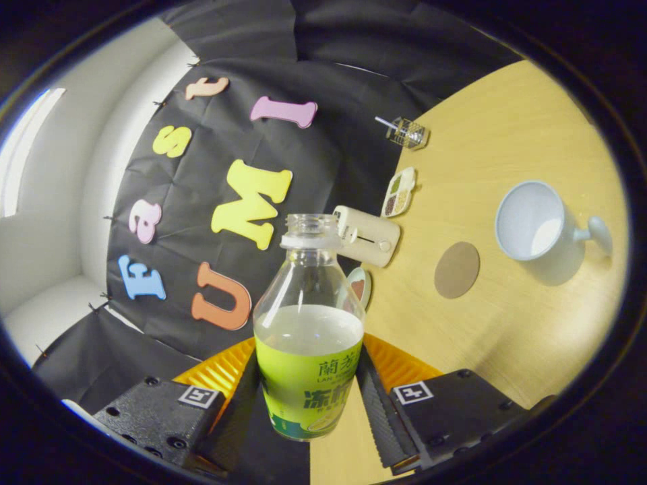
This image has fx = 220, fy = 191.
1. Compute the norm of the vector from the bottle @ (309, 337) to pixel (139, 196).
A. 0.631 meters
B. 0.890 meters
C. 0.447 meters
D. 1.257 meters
D
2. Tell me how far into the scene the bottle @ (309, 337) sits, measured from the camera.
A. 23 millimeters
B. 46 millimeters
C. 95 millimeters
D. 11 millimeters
C
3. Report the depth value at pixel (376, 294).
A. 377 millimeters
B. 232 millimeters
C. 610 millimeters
C
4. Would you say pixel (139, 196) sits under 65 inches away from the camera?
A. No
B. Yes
B
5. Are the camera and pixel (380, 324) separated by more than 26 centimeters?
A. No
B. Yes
B
